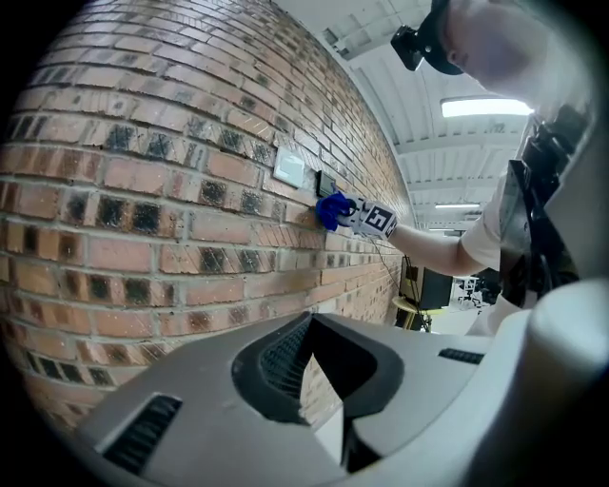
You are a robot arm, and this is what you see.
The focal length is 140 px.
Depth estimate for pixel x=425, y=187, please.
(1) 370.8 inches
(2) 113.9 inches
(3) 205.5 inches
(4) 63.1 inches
(2)
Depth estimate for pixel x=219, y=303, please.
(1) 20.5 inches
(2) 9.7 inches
(2)
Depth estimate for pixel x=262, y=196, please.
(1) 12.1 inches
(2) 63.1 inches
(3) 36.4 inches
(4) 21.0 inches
(1)
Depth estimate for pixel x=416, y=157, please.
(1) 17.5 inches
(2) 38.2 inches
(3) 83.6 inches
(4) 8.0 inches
(3)
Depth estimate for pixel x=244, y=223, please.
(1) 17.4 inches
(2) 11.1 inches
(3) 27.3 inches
(2)
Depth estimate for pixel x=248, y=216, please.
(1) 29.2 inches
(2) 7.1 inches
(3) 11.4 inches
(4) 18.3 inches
(3)
